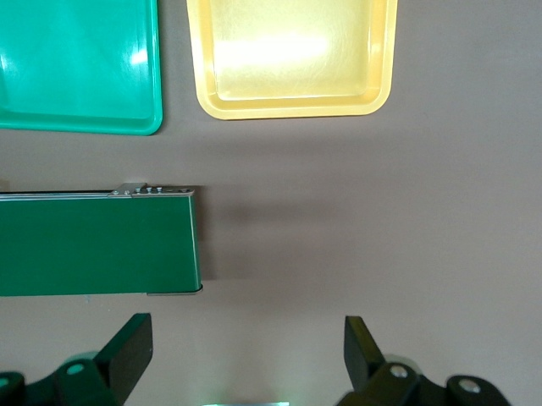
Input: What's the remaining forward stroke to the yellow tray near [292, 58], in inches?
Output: 12.5
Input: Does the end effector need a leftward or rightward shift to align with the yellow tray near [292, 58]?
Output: right
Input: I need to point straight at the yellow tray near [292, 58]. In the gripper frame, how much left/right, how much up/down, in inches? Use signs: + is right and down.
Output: 1.6, -8.9
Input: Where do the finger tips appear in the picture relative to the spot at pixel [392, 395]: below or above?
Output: above
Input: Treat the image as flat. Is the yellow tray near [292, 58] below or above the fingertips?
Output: above
